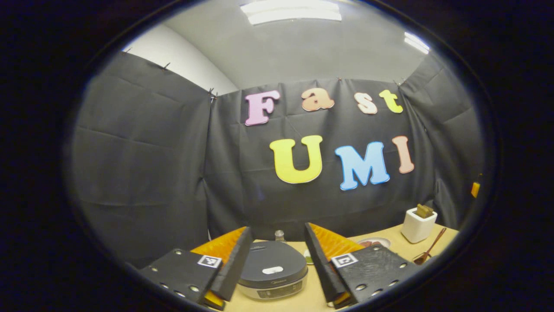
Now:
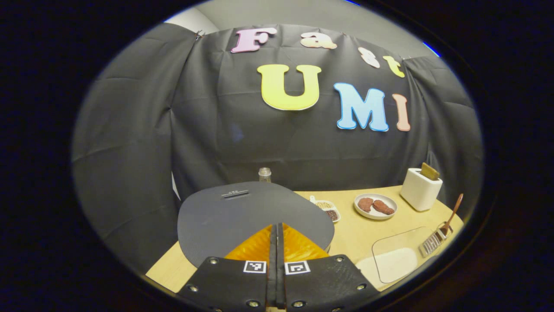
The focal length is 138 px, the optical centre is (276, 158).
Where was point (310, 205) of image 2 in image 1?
[300, 259]
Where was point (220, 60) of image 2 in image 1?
[238, 134]
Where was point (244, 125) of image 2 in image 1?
[265, 195]
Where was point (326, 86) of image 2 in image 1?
[328, 152]
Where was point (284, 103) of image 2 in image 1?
[294, 178]
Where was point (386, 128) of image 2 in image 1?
[387, 178]
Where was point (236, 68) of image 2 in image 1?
[251, 143]
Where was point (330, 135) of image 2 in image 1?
[335, 195]
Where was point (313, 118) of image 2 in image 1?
[319, 182]
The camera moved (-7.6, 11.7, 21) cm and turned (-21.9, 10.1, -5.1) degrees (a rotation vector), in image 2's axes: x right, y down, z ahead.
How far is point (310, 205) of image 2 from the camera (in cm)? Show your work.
Match in image 1: (300, 259)
Lens distortion: too large to triangulate
Depth by eye ≈ 21.5 cm
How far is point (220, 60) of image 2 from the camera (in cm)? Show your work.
Match in image 1: (238, 134)
Lens distortion: too large to triangulate
Depth by eye ≈ 62.1 cm
